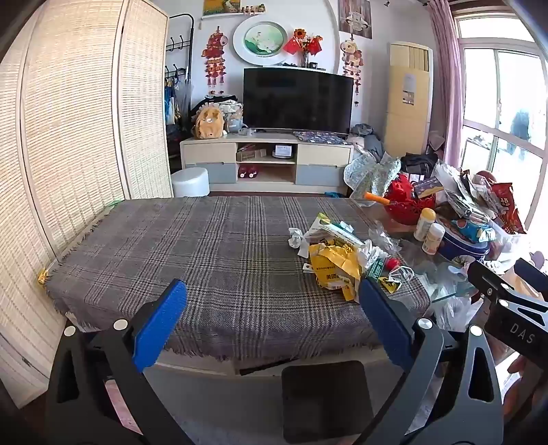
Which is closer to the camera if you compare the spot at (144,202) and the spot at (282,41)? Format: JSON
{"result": "spot at (144,202)"}
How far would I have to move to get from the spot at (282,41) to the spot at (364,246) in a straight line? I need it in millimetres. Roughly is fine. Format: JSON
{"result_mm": 2206}
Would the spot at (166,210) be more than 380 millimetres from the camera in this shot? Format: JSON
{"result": true}
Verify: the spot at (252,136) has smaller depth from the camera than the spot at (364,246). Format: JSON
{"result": false}
